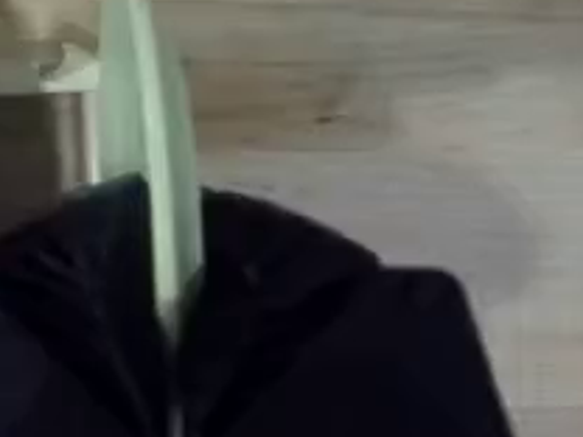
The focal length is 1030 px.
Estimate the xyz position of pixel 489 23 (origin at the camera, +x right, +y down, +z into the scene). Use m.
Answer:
(0.070, -0.070, 0.373)

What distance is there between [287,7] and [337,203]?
71 millimetres

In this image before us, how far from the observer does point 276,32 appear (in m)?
0.355

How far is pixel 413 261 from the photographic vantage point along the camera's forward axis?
1.222 feet

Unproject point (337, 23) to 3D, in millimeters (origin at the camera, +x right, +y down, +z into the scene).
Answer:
(16, -68, 360)

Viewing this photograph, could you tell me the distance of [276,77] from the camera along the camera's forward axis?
35.6cm

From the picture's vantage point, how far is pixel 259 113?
1.166ft

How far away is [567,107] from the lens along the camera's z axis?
38.2cm

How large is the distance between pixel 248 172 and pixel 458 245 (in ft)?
0.263

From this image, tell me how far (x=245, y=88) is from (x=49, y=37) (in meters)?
0.070

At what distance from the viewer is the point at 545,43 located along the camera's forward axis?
37.8 centimetres

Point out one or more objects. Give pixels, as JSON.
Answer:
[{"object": "pale yellow-green plate", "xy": [130, 107]}]

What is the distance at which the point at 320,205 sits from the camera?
1.191ft

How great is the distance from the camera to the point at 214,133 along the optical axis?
35.2 cm
